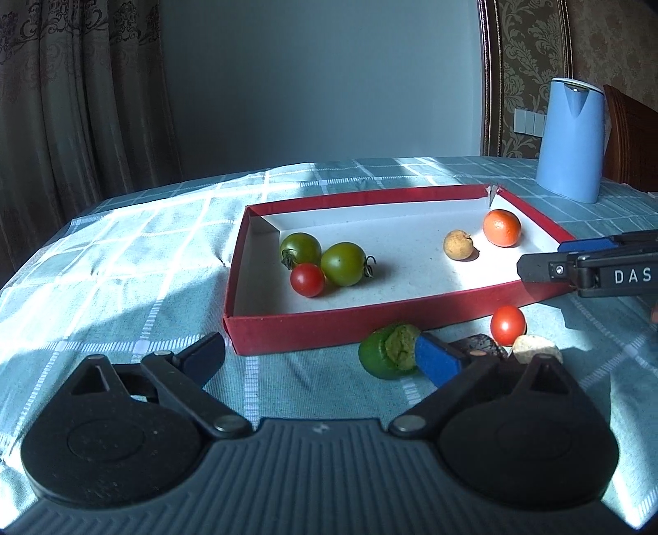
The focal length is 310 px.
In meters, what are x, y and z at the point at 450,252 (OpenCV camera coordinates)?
(0.118, -0.007, 0.262)

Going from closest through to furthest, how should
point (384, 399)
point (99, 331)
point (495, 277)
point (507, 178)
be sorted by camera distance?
point (384, 399)
point (99, 331)
point (495, 277)
point (507, 178)

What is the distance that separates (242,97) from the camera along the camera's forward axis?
40.57 inches

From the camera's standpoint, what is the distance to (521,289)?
7.39 inches

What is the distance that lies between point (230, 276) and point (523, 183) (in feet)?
1.786

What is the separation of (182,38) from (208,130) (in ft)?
1.420

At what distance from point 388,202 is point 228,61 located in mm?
1021

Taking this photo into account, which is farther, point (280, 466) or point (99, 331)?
point (99, 331)

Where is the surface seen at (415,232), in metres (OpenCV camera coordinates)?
(0.102, -0.030, 0.318)

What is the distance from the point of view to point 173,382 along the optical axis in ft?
0.253

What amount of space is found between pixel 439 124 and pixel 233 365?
110.9 cm

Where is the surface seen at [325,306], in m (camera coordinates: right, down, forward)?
(0.003, 0.034, 0.225)

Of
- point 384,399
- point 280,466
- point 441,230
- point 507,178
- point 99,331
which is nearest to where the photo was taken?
point 280,466

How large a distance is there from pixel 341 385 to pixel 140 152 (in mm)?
1177

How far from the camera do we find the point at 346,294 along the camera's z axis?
23.7 cm

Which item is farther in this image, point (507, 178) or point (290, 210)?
point (507, 178)

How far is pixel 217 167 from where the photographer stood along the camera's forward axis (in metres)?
1.188

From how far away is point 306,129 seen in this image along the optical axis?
1080 mm

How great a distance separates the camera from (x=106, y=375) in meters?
0.072

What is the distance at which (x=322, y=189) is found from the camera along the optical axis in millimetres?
456

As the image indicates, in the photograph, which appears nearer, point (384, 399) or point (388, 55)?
point (384, 399)

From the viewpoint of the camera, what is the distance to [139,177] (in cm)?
100.1
